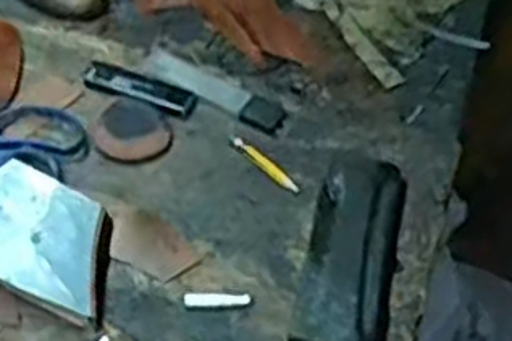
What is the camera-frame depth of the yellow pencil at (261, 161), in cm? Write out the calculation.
Opposite edges: (233, 136), (298, 193)
Actual size across the line of sight ≈ 6.0 cm
Apparent size = sqrt((298 - 233)^2 + (193 - 136)^2) = 86 px
Focal length ≈ 970 px
Depth = focal length * actual size / apparent size = 970 * 6.0 / 86 = 67.7 cm
